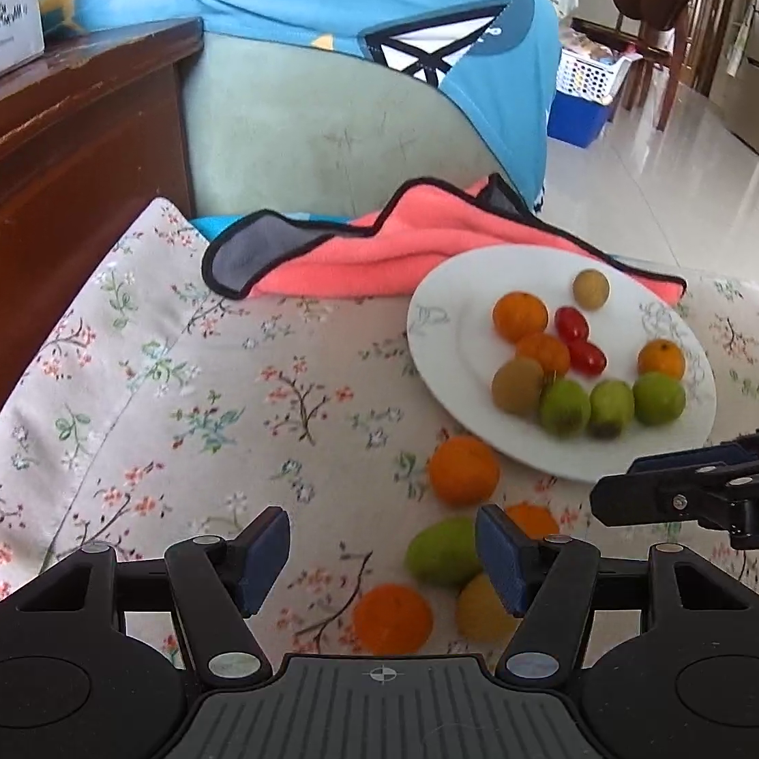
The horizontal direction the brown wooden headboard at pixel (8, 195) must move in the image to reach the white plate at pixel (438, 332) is right.
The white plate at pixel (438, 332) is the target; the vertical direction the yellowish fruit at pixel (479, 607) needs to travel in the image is up.
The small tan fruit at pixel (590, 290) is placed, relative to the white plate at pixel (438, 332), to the right in this shot.
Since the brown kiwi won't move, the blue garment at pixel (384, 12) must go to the right in the image to meet it.
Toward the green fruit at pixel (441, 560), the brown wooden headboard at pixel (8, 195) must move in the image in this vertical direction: down.
